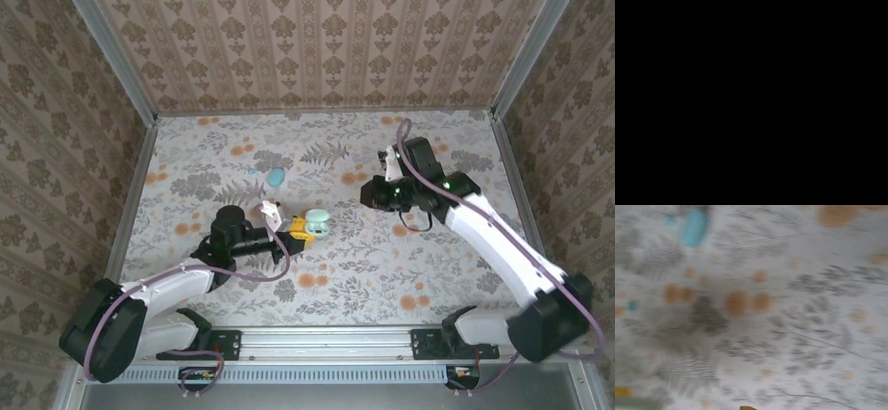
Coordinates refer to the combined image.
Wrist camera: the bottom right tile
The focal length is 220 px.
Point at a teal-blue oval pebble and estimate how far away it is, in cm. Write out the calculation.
Position in the image: (695, 227)
Edge pixels: (685, 224), (705, 231)
Size in pixels = √((705 − 685)² + (231 − 224)²) = 21 px
Actual size ≈ 3.6 cm
Distance = focal length × actual size ÷ size in pixels = 220 × 3.6 ÷ 21 = 37.7 cm
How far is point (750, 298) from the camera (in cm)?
32.0
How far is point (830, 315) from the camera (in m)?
0.258
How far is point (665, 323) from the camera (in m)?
0.423
